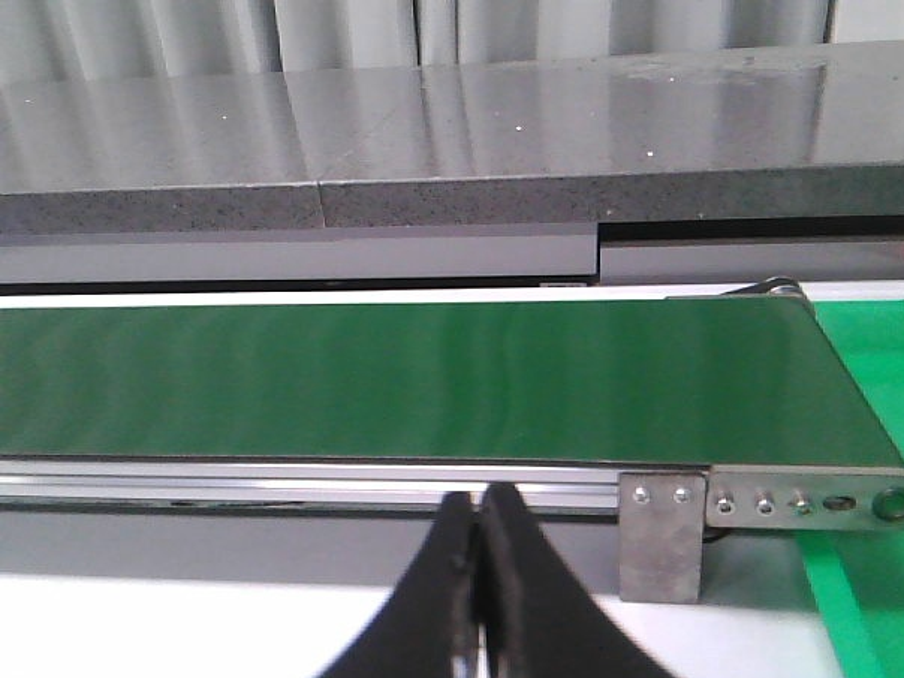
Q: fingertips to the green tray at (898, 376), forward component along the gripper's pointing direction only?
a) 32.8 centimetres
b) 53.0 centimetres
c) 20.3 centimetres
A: a
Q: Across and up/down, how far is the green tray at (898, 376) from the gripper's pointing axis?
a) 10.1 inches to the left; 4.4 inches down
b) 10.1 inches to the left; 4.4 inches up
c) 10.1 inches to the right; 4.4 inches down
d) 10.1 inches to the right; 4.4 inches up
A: c
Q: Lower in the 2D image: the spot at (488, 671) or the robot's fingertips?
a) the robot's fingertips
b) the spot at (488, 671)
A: b
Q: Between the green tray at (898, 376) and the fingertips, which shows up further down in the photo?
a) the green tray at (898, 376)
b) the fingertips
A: b
